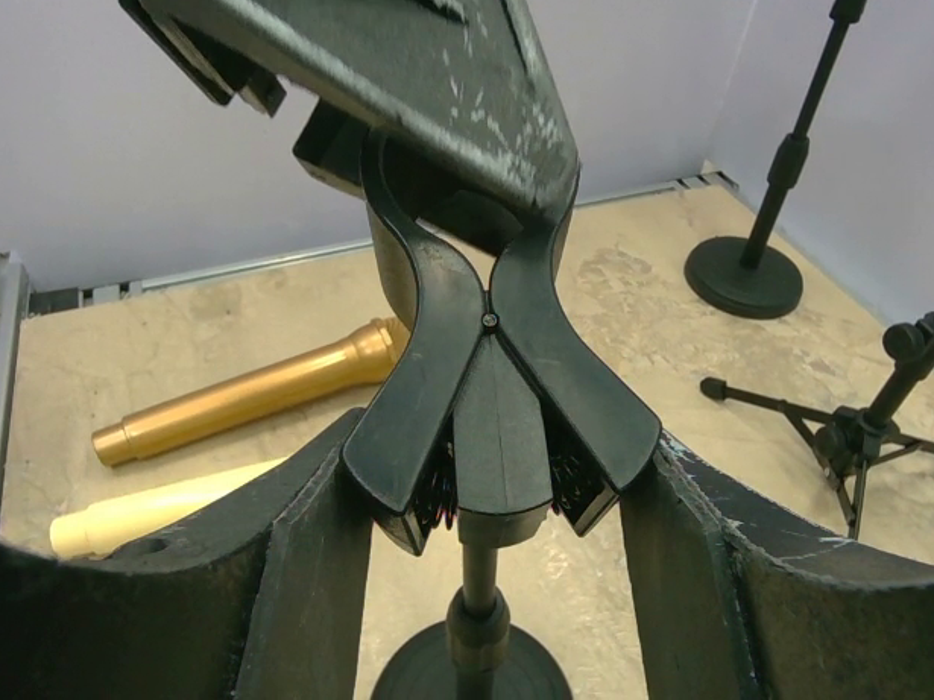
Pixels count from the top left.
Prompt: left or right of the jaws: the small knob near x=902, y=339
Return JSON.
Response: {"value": "right"}

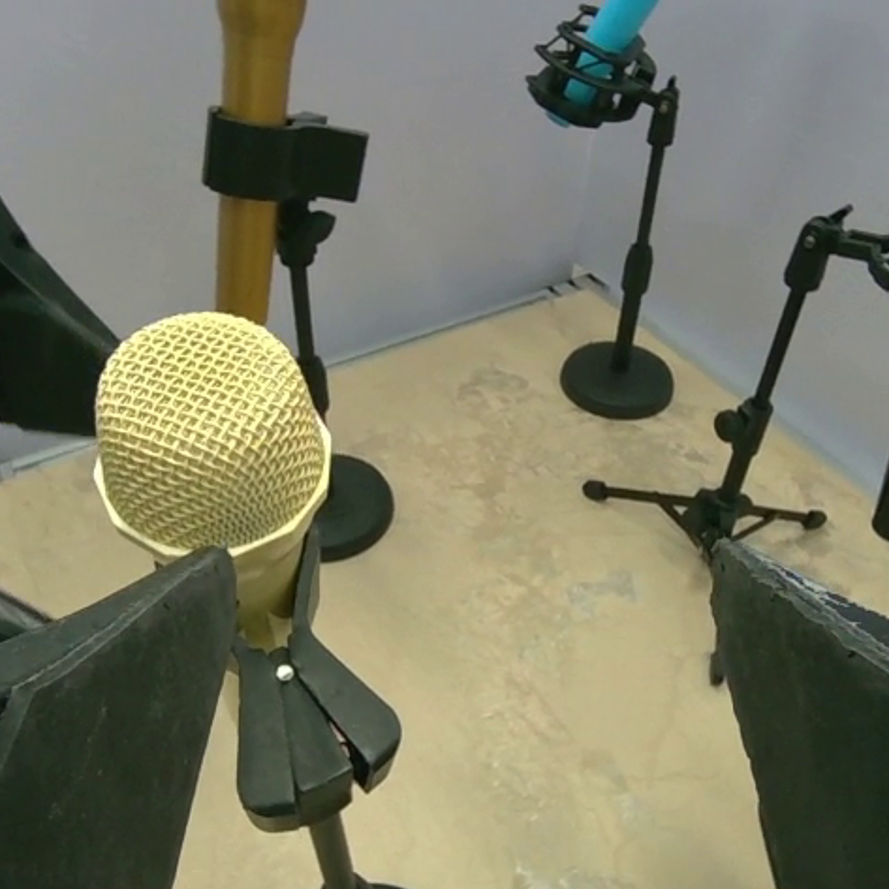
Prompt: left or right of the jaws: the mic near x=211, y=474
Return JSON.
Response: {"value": "left"}

